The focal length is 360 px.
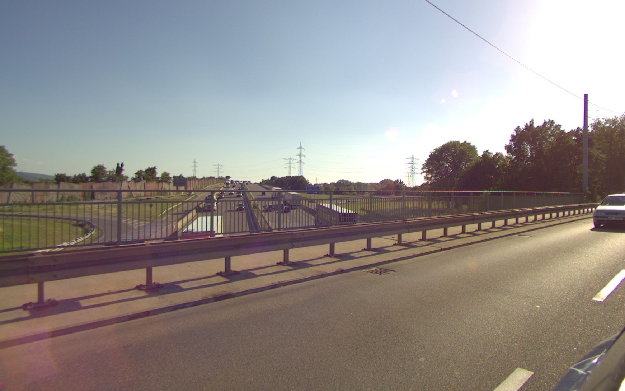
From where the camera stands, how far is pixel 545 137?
4691 centimetres

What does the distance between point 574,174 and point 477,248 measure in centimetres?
5294

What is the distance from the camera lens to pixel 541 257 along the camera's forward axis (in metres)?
8.33

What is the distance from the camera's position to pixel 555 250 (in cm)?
927

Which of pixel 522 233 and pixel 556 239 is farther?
pixel 522 233

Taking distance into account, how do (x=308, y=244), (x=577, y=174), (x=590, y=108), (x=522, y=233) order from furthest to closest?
(x=577, y=174) > (x=590, y=108) > (x=522, y=233) > (x=308, y=244)

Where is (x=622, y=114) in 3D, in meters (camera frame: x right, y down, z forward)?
(64.74, -16.32, 77.24)

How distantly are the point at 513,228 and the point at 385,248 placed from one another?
7.61 metres

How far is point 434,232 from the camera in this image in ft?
39.9

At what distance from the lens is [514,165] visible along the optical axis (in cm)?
4798

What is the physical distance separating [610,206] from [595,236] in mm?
5211

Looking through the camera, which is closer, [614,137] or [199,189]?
[199,189]

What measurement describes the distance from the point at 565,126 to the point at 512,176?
10.1 m

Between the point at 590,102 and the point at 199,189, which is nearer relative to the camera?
the point at 199,189

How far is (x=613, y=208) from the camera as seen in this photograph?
15.3 metres

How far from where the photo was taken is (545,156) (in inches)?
1892

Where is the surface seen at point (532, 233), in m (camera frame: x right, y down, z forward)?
(7.82, 1.30, 13.02)

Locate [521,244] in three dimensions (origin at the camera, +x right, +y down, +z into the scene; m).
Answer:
(5.84, 1.32, 10.25)

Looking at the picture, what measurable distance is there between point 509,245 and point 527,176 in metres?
40.5

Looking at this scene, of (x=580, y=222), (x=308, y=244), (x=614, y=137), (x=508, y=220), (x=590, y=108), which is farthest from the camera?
(x=614, y=137)

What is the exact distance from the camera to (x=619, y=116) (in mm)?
74823

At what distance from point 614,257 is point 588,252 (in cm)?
49

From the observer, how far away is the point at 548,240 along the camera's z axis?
11.1 m
